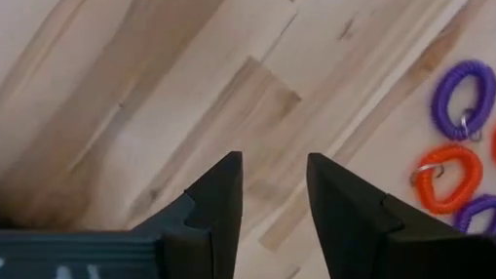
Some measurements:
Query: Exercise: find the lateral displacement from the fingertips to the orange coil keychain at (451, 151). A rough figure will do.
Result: right by 14 cm
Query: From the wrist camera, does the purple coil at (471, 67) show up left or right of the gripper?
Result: right
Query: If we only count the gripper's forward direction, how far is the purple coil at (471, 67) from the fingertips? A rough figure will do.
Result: 12 cm
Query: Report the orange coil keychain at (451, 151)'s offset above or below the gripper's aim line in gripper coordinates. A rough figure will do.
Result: down by 5 cm
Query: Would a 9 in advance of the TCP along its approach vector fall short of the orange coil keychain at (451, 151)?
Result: no
